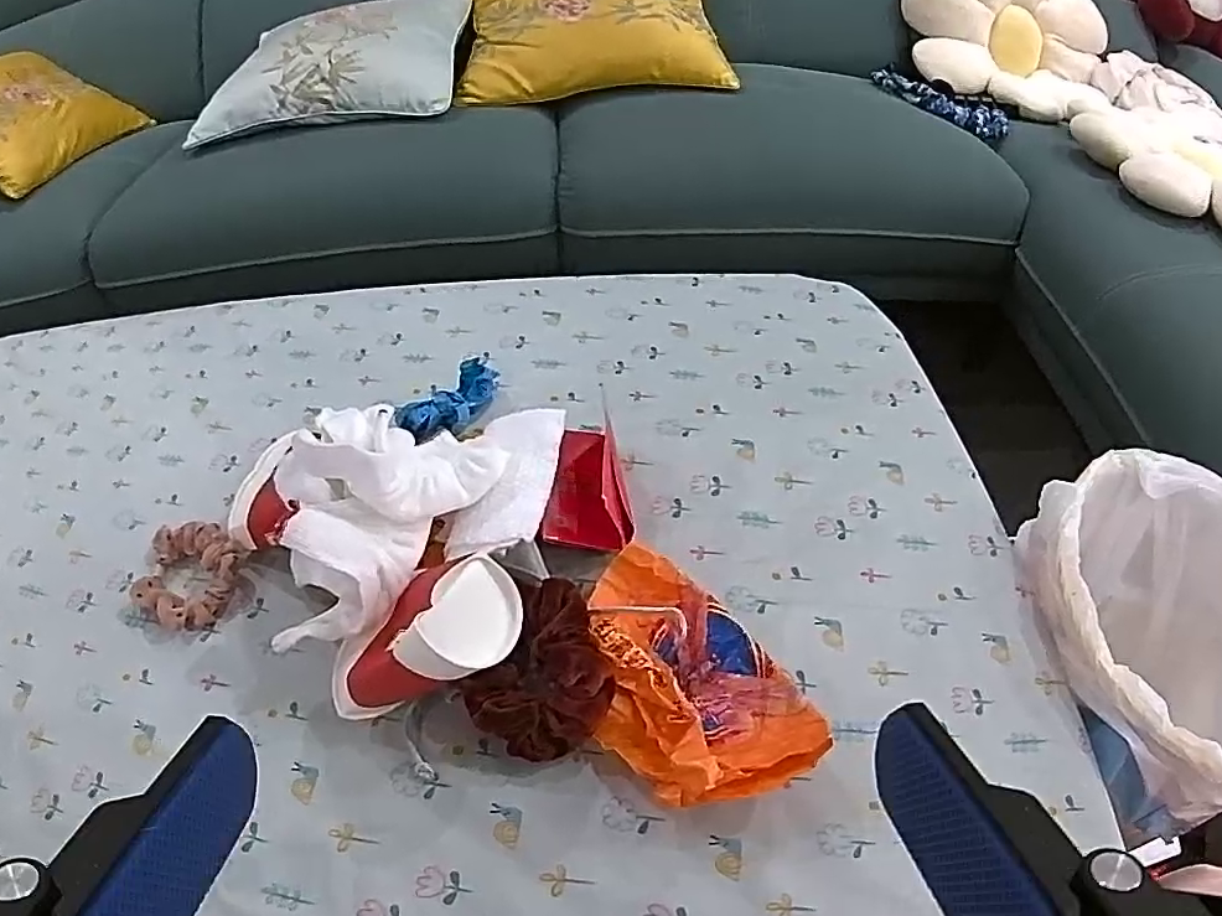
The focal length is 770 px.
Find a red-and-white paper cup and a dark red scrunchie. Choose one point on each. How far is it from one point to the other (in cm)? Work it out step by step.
Red-and-white paper cup: pixel (452, 630), depth ~ 29.6 cm
Dark red scrunchie: pixel (529, 679), depth ~ 33.8 cm
Gap across the image ~ 4.1 cm
Depth gap = 33.8 - 29.6 = 4.2 cm
Distance = sqrt(gap across the image**2 + depth gap**2) = sqrt(4.1**2 + 4.2**2) = 5.9 cm
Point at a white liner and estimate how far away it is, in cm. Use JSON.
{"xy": [1190, 630], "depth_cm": 44.0}
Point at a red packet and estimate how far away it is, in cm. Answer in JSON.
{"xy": [585, 500], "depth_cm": 39.4}
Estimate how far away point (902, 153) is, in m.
0.94
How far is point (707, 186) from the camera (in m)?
0.93
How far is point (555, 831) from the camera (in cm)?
31.2
